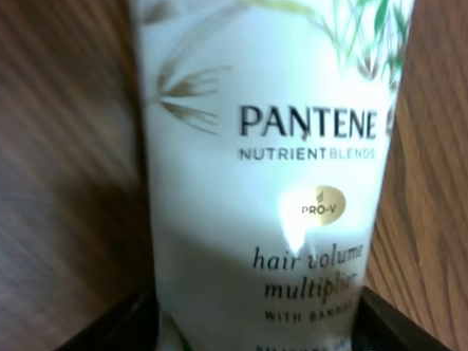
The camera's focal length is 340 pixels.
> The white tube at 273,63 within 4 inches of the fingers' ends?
Yes.
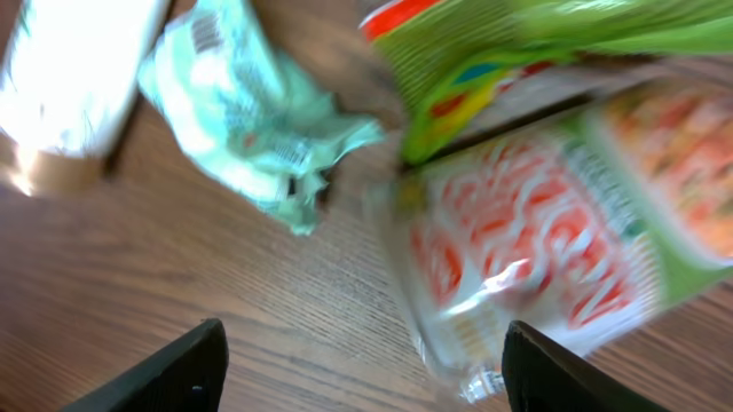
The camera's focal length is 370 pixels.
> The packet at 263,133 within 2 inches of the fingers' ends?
No.
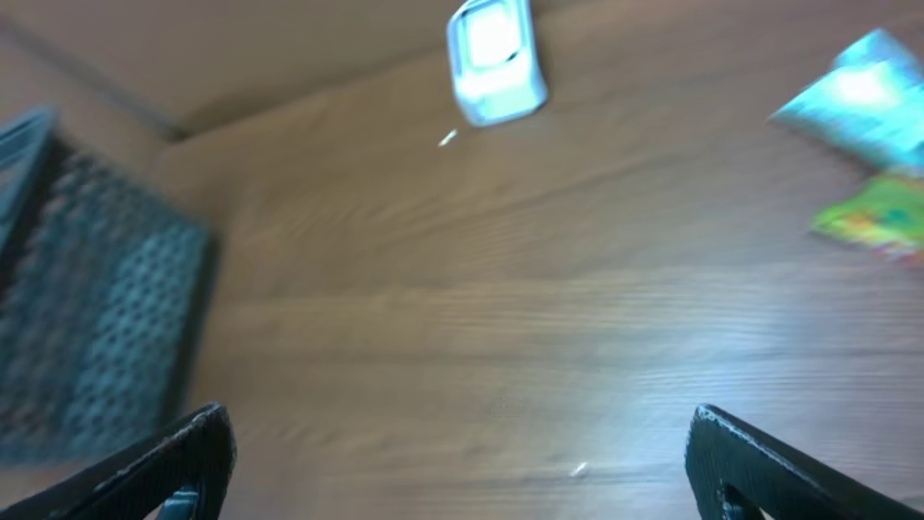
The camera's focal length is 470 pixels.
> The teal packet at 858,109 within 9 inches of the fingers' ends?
No.
